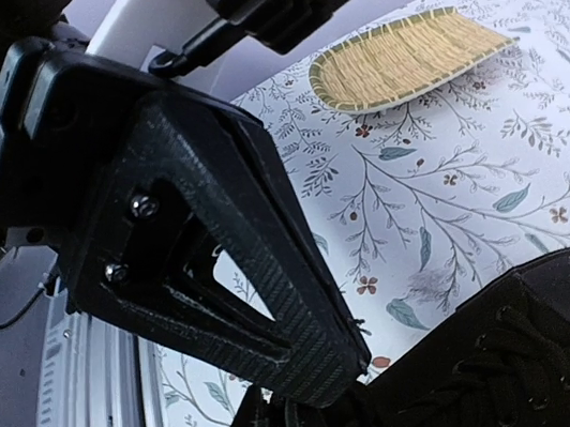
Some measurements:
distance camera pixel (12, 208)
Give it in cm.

7.3 cm

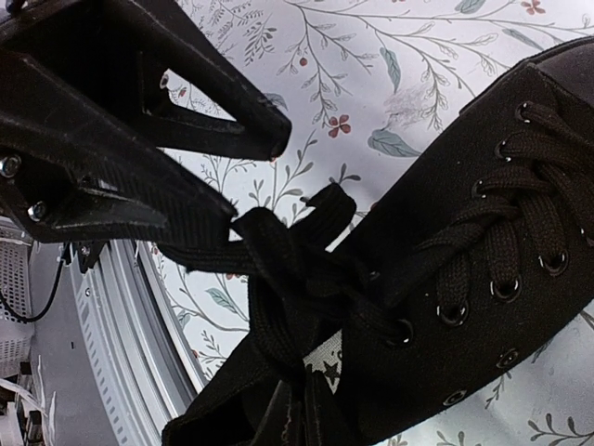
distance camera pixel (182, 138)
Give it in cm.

10.8 cm

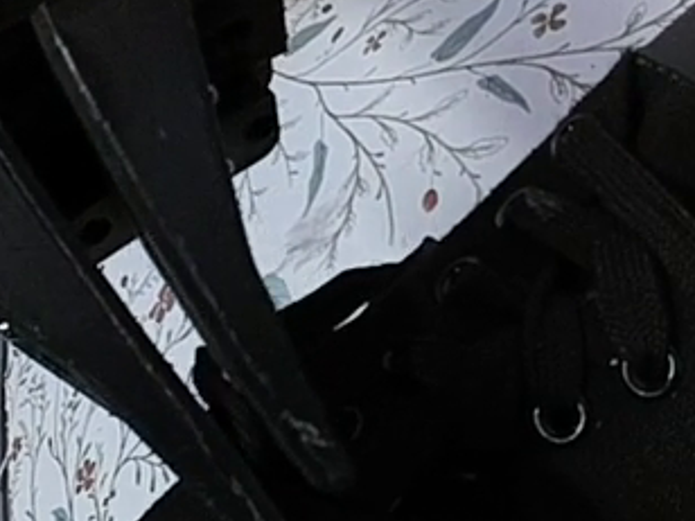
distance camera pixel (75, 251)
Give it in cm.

9.5 cm

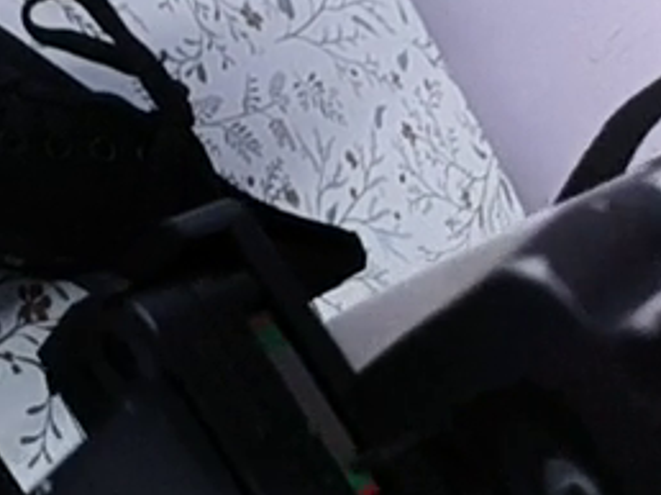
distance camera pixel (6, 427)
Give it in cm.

26.9 cm

